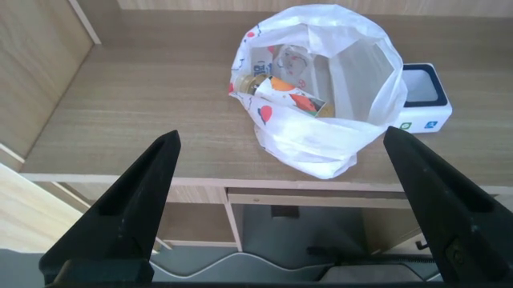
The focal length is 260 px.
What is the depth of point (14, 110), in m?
0.404
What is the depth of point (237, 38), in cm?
61.0
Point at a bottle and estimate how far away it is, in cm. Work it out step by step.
Pixel: (262, 85)
Endpoints: (237, 78), (332, 108)
Span in pixels = sqrt((332 - 237)**2 + (108 - 78)**2) = 100 px
True span ~ 18.0 cm
Depth = focal length * true span / span in pixels = 260 * 18.0 / 100 = 46.8 cm
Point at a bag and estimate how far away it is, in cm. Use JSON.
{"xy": [317, 46], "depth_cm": 51.3}
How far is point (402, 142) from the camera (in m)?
0.113
